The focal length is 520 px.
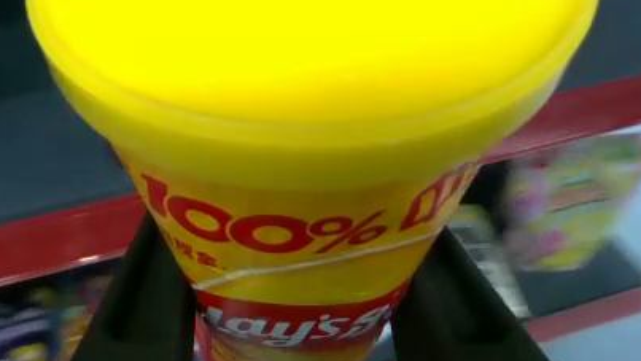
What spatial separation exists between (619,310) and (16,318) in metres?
0.87

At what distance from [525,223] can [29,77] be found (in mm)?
636

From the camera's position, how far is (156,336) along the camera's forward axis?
0.248 ft

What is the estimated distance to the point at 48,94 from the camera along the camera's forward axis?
1.336 feet

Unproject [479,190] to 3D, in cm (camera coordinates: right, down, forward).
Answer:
(24.0, 1.7, 83.8)

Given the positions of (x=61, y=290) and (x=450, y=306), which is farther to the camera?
(x=61, y=290)

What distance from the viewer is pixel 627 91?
41.6cm

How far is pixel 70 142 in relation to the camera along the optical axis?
0.36 metres

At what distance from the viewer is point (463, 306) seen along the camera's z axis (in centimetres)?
8.8

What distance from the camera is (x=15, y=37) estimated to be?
0.47 m

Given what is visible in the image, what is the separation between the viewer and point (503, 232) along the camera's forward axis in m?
0.79

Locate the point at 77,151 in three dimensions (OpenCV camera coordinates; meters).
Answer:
(-0.176, -0.021, 0.353)

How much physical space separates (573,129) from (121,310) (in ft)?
1.31

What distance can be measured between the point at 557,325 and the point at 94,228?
672 mm

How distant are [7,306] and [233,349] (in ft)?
2.52

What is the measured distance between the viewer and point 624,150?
71.9 centimetres

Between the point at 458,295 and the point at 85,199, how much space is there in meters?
0.29

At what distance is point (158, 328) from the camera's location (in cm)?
7.7

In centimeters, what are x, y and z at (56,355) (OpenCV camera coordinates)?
(-35.1, 23.4, 63.4)
